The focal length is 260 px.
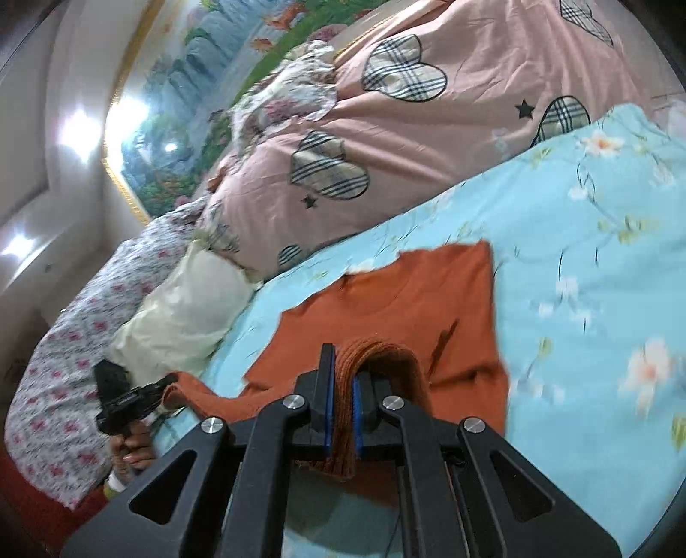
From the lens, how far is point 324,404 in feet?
0.263

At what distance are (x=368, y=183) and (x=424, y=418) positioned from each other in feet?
1.940

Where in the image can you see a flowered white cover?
(64, 369)

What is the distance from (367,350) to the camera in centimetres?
10.3

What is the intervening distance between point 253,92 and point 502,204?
2.637 feet

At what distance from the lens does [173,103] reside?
2.733ft

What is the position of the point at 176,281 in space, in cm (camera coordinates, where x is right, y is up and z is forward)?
(-57.1, 0.5, 79.2)

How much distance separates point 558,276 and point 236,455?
1.069 ft

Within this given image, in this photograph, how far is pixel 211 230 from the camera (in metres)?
0.896

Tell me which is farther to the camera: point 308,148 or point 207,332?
point 207,332

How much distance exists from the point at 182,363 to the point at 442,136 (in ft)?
3.039

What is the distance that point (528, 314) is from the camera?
22.8 centimetres

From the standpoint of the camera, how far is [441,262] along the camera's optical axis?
382mm

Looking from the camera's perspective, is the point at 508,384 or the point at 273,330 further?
the point at 273,330

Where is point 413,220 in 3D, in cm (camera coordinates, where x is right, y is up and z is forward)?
(16.4, 13.9, 56.2)

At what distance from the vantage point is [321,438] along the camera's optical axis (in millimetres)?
70

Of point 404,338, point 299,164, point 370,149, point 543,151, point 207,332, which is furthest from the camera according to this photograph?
point 207,332

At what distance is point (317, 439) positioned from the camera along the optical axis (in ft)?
0.228
